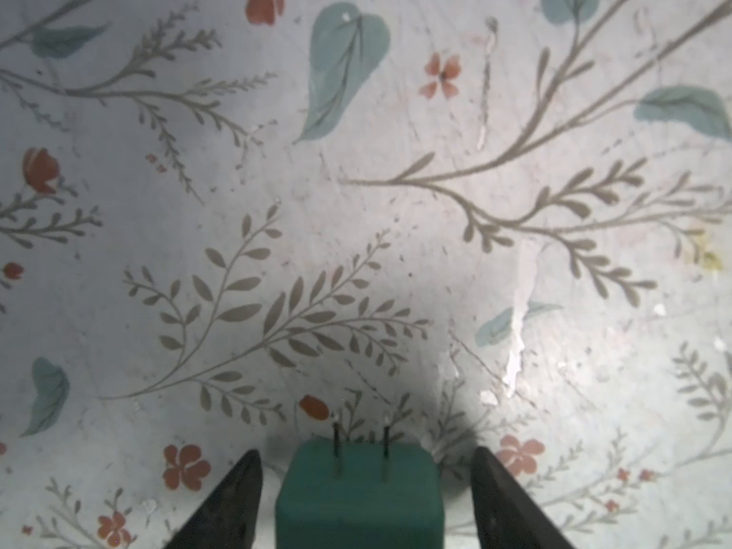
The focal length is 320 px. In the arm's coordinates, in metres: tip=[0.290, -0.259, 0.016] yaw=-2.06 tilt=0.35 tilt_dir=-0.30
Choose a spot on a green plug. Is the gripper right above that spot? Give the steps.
Green plug: pixel (358, 503)
Spot straight below the gripper: (362, 469)
Offset right in the image: about 0.000 m
Offset up in the image: about 0.004 m
Image right, in the arm's axes = (cos(yaw), sin(yaw)) = (cos(-2.06), sin(-2.06)) = (-0.470, -0.883)
Image up, in the arm's axes = (-sin(yaw), cos(yaw)) = (0.883, -0.470)
Move = offset right * image right + offset up * image up = 0.000 * (-0.470, -0.883) + 0.004 * (0.883, -0.470) = (0.004, -0.002) m
Target = tip + move = (0.290, -0.259) + (0.004, -0.002) = (0.294, -0.261) m
Length of the move = sqrt(0.004^2 + (-0.002)^2) = 0.004 m
Lined up (within 0.02 m)? 0.004 < 0.02, so yes
